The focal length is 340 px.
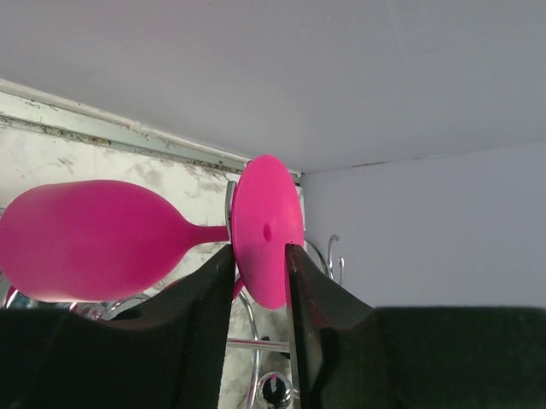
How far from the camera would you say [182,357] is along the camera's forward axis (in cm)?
6.1

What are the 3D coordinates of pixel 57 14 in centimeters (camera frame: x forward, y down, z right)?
(21.0, -12.4, -13.8)

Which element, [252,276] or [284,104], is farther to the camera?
[284,104]

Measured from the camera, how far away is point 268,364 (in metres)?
0.639

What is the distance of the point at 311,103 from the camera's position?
0.395 meters

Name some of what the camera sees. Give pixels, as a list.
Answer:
- pink wine glass (85, 239)

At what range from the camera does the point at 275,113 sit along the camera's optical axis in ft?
1.393

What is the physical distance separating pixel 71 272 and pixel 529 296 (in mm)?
838

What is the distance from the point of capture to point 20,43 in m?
0.237

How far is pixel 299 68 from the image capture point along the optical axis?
0.304 m

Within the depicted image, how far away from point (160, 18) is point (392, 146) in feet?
1.759

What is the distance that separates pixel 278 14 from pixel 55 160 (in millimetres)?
240

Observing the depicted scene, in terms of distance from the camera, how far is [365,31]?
24.9 cm

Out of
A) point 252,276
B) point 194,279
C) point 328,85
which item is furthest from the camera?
point 328,85

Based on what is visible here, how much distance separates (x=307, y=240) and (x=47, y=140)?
64.6 cm

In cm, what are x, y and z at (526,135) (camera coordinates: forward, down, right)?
(61.6, -13.8, 46.7)

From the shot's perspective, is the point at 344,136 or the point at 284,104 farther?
the point at 344,136

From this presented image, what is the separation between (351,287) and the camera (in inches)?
33.96
